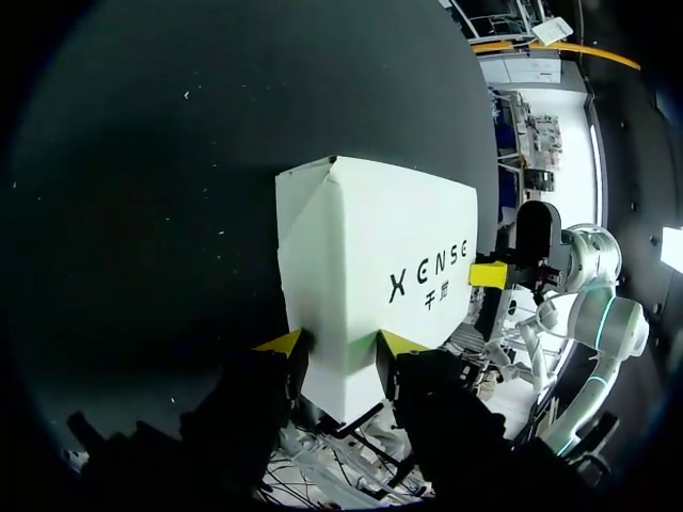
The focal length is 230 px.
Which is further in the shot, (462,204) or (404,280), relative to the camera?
(462,204)

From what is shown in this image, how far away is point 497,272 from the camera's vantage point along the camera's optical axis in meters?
0.183

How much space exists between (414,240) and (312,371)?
0.090 metres

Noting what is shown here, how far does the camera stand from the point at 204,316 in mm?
86

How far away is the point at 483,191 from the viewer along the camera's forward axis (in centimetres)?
38.8

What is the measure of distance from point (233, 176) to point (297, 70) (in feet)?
0.240

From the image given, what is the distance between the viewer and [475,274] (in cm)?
19.7

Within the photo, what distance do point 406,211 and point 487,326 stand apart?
1.433 m

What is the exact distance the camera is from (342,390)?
9.7 cm

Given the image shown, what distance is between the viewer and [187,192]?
75mm

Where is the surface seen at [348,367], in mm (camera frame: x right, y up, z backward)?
(2, -55, -96)

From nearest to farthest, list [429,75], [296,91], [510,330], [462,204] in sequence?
1. [296,91]
2. [462,204]
3. [429,75]
4. [510,330]

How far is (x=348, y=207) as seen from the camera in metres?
0.081

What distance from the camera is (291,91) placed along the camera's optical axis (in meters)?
0.097

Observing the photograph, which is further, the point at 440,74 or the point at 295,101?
the point at 440,74

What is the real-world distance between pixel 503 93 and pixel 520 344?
4.356 metres

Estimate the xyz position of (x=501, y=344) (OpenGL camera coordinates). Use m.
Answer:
(1.330, -0.789, -1.439)

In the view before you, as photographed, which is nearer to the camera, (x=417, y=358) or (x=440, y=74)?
(x=417, y=358)

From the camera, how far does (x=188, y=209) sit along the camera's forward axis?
7.7cm

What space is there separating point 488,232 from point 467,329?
158.7 centimetres

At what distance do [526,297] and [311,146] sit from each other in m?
4.727

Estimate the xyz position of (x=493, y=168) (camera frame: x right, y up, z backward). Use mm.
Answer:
(399, 220, -473)

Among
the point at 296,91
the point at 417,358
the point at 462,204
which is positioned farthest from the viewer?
the point at 462,204
